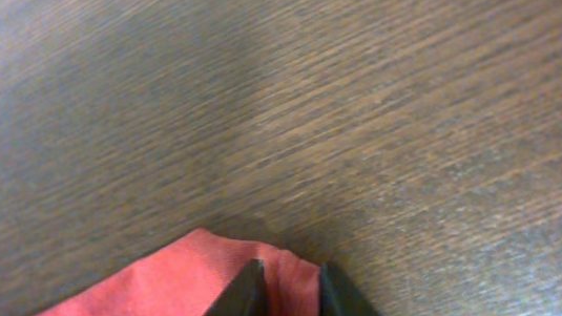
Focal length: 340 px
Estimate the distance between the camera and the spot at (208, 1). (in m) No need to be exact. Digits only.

0.15

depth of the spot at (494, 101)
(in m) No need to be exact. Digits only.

0.11

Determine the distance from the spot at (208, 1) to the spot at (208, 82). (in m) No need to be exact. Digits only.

0.04

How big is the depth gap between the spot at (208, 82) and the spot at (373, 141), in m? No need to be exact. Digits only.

0.02

